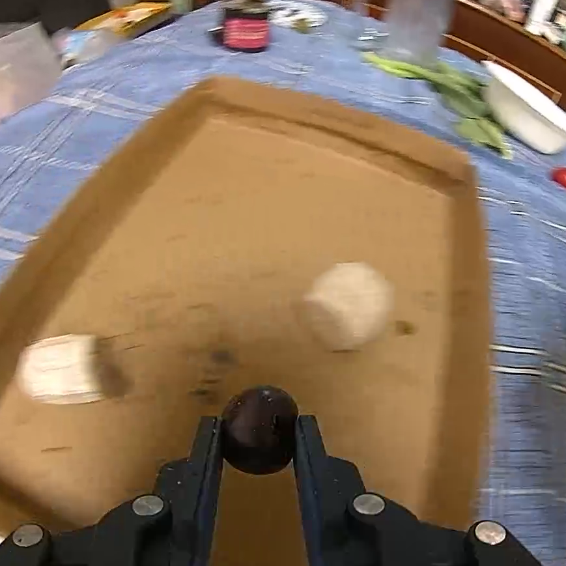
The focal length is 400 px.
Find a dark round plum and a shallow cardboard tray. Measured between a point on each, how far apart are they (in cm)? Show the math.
Dark round plum: pixel (260, 430), depth ≈ 11.3 cm
Shallow cardboard tray: pixel (194, 197), depth ≈ 23.3 cm
Gap across the image ≈ 11.4 cm
Depth gap = 23.3 − 11.3 = 12.0 cm
Total distance = √(gap across the image² + depth gap²) = √(11.4² + 12.0²) = 16.6 cm
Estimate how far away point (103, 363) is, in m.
0.169
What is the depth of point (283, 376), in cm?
17.8
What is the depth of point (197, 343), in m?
0.181
